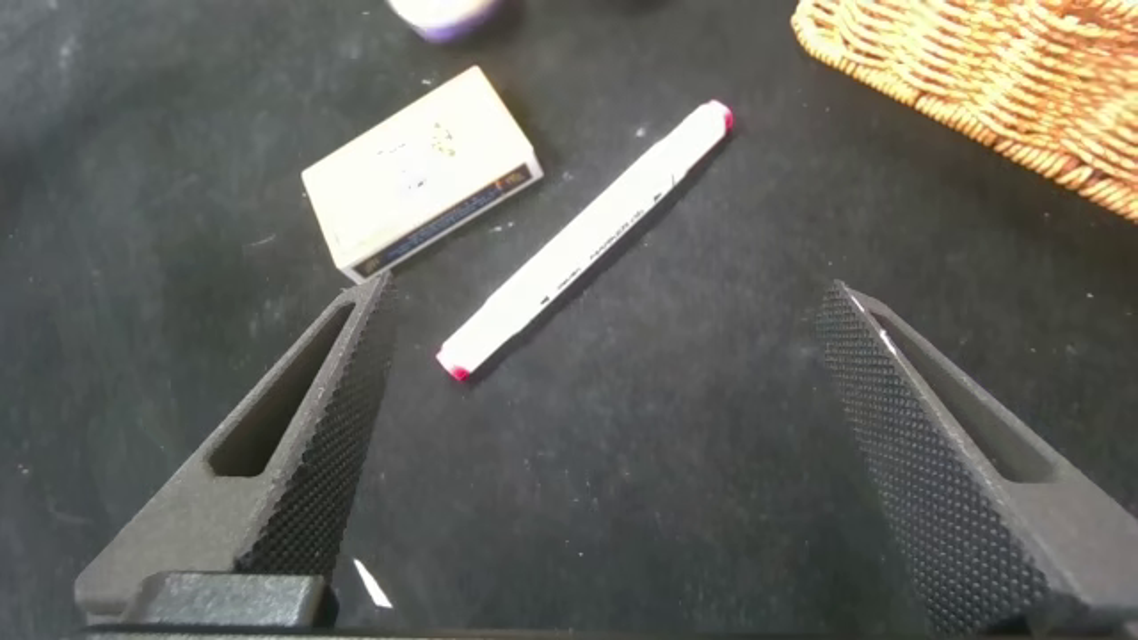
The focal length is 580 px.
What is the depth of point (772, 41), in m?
0.25
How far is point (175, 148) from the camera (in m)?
0.32
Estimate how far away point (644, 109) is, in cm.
25.2
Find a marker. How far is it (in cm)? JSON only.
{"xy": [610, 216], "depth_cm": 22.3}
